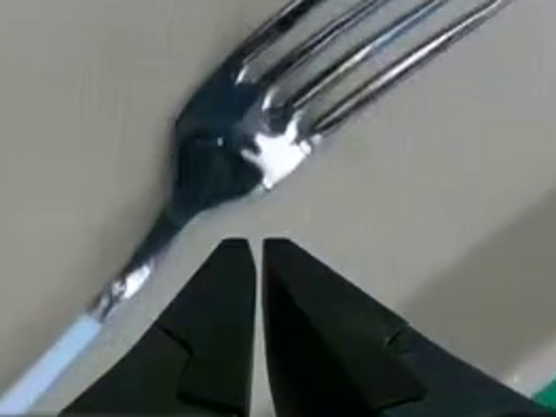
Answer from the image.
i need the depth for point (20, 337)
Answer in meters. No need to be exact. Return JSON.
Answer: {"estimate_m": 0.13}
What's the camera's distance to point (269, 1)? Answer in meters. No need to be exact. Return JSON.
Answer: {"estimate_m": 0.12}
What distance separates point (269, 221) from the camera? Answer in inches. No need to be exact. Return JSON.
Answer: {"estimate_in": 5}
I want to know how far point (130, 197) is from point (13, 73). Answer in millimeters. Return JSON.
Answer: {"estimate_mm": 31}
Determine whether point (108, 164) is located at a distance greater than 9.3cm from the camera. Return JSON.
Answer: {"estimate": true}
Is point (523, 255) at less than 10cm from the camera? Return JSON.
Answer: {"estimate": false}
